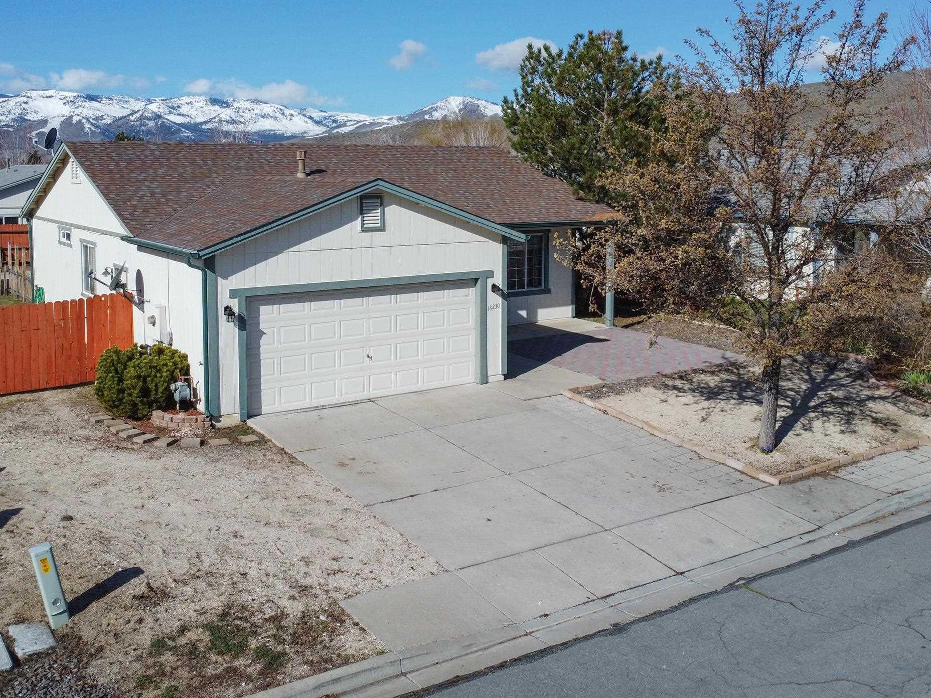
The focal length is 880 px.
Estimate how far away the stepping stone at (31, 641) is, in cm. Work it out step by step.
Edges: (14, 644), (51, 631)
Actual span: about 32.0 cm
Apparent span = sqrt((51 - 14)^2 + (644 - 631)^2) = 39 px
Distance = focal length * actual span / apparent span = 880 * 32.0 / 39 = 722.1 cm
